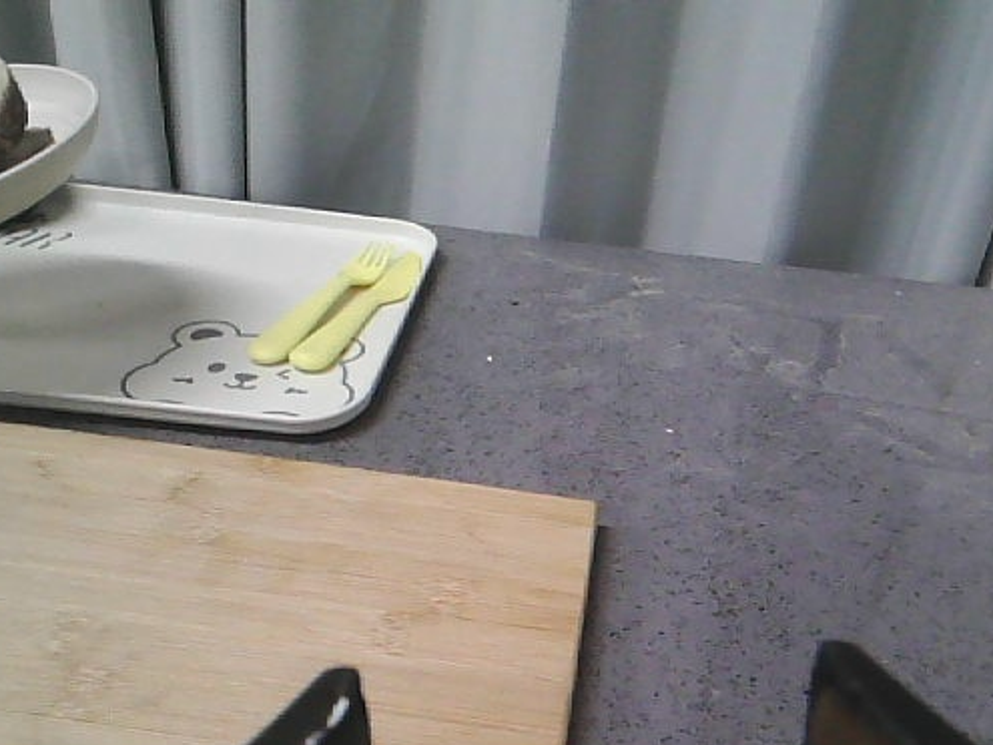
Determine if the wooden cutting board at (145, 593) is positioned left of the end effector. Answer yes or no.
Yes
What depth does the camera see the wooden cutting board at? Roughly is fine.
About 14 inches
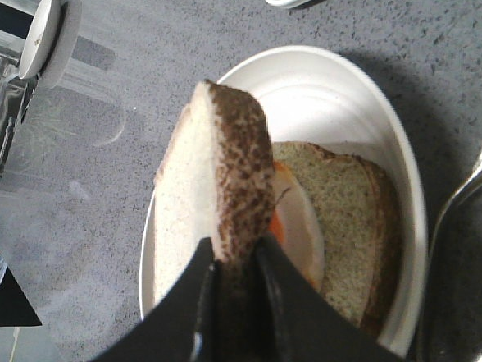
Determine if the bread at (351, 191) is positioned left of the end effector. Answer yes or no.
No
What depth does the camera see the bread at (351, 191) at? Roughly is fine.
About 6 inches
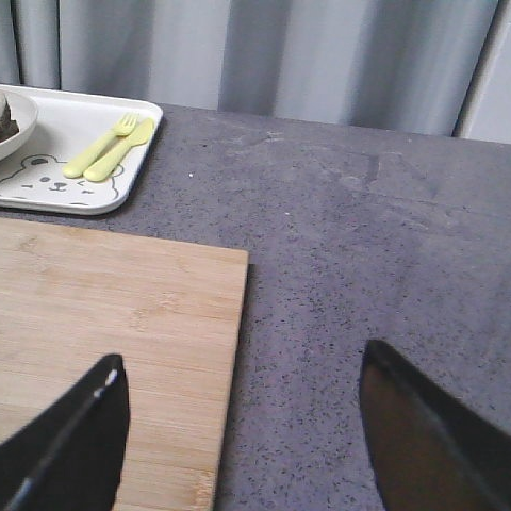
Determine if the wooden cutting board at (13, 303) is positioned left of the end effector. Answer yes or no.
Yes
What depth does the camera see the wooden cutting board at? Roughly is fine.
About 14 inches
